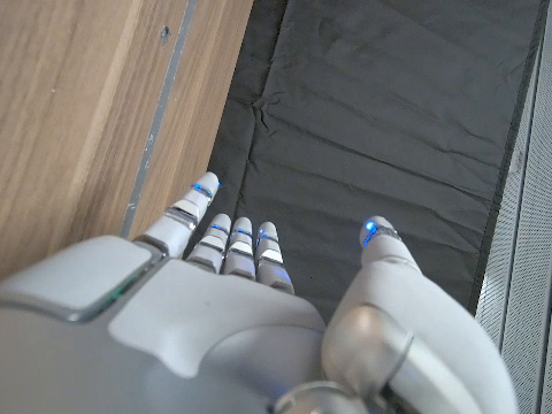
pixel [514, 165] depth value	1439 mm
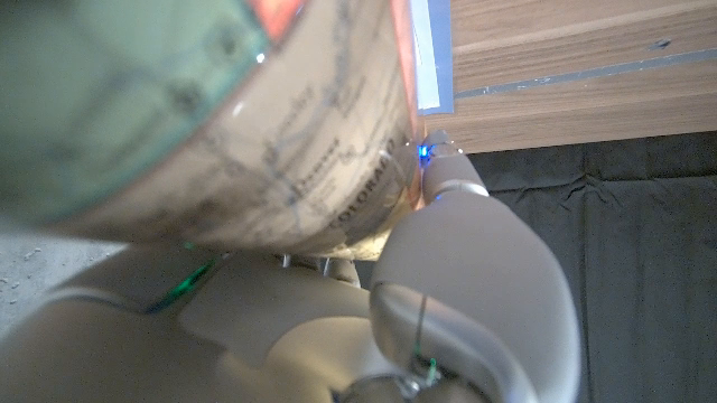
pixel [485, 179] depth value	608 mm
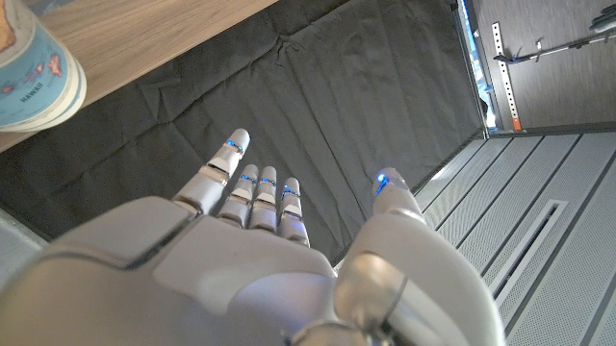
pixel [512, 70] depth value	1769 mm
